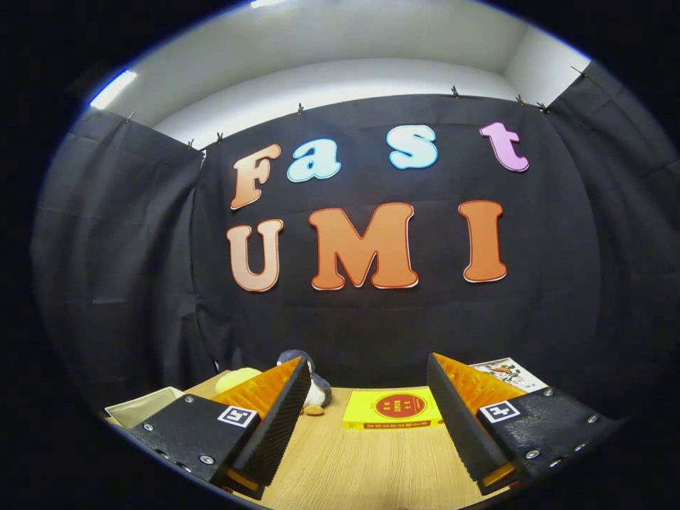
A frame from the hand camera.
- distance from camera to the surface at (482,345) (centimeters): 61.9
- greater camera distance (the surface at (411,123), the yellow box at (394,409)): surface at (411,123)
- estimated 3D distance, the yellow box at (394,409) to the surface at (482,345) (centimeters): 40.5
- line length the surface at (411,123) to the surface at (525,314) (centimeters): 94.5
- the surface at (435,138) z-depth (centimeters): 74.2
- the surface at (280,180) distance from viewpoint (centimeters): 93.8
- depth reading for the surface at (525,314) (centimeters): 58.5
